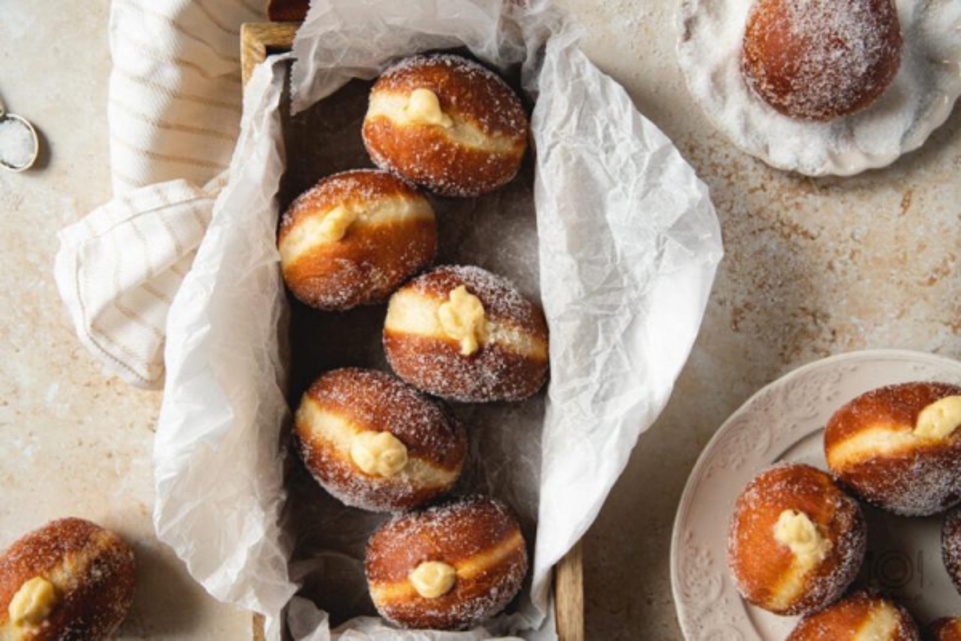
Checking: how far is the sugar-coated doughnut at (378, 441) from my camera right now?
75.5 centimetres.
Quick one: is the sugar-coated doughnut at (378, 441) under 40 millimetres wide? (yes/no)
No.
